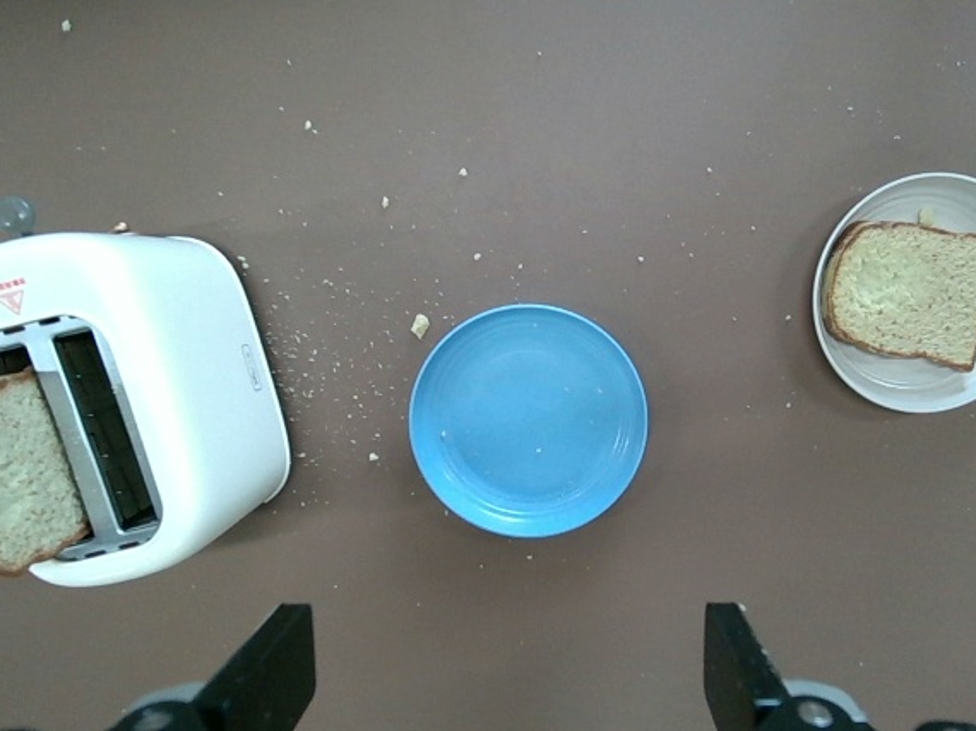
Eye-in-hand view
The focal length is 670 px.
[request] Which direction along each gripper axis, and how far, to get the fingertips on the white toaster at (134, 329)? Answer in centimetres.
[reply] Move the gripper 24.4cm left, 6.4cm up and 24.0cm forward.
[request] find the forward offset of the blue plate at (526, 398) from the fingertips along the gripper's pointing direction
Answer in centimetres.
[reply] Close to 40.3cm.
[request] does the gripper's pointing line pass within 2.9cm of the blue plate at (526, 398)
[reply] Yes.
